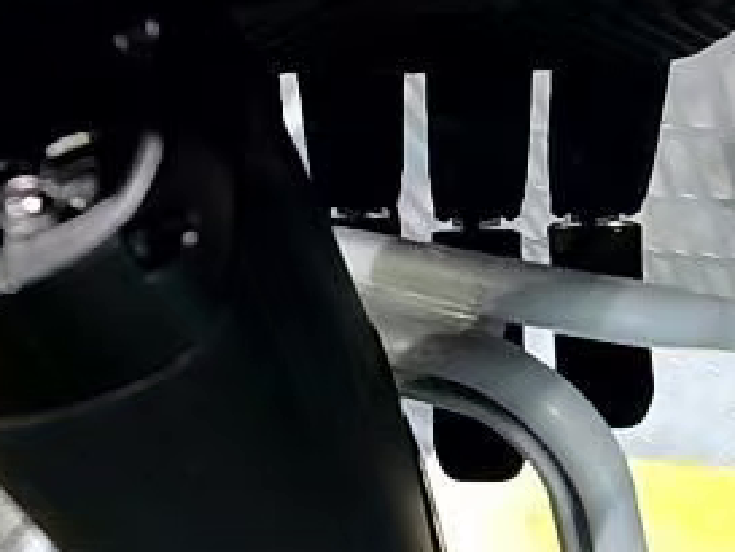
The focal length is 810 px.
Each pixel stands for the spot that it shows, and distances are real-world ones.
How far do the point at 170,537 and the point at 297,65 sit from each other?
44 mm

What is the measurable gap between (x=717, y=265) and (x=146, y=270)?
339 millimetres

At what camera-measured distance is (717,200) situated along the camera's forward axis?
12.78 inches

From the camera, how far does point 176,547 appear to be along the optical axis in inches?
2.70

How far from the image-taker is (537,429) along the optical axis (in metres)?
0.094

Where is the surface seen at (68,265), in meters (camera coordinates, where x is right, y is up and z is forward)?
(-0.019, 0.001, 0.052)

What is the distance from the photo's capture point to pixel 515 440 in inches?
3.75

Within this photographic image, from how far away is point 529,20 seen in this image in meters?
0.075

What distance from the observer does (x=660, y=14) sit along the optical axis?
6.8 cm

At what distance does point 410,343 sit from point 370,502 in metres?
0.029

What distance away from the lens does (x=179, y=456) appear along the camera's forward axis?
6.2 cm

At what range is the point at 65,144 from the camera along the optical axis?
58 millimetres

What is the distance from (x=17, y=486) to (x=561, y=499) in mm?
62

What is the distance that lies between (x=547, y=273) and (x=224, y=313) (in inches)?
2.26

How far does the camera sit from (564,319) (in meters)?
0.104

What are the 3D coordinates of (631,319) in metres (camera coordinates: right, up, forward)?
(0.034, -0.006, 0.104)

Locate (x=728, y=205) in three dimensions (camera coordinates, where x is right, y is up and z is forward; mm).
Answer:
(147, 28, 323)
